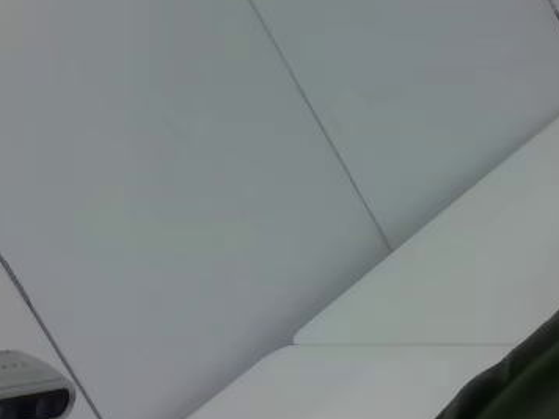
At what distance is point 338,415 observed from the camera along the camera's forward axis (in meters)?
0.754

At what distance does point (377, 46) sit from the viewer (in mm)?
1115

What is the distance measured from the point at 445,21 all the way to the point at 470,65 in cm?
6.2

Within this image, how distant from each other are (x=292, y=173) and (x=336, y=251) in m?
0.101

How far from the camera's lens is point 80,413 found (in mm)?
918

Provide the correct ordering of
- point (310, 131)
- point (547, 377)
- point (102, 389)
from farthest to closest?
point (310, 131), point (102, 389), point (547, 377)

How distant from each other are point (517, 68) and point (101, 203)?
1.833 ft

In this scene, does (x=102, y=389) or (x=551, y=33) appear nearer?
(x=102, y=389)

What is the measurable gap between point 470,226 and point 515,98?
25.7 centimetres

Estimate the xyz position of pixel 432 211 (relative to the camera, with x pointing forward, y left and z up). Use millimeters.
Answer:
(1128, -179, -1)

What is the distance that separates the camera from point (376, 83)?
1.111 meters

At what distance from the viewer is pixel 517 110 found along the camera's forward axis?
3.903ft

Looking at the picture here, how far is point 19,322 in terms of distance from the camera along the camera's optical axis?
2.954ft

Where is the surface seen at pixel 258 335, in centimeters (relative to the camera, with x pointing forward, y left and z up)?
(101.3, 2.3, -13.3)

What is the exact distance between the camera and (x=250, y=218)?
40.34 inches

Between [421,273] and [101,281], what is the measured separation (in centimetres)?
31.8

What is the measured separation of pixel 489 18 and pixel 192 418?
0.610m

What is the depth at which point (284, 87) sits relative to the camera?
1059 mm

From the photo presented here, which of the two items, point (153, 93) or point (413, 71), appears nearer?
point (153, 93)

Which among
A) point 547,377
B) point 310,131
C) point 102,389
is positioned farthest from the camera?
point 310,131

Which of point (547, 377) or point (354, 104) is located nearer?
point (547, 377)

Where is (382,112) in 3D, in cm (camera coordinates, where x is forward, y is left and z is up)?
(111.1, -12.0, 11.4)

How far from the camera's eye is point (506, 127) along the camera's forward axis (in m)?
1.182
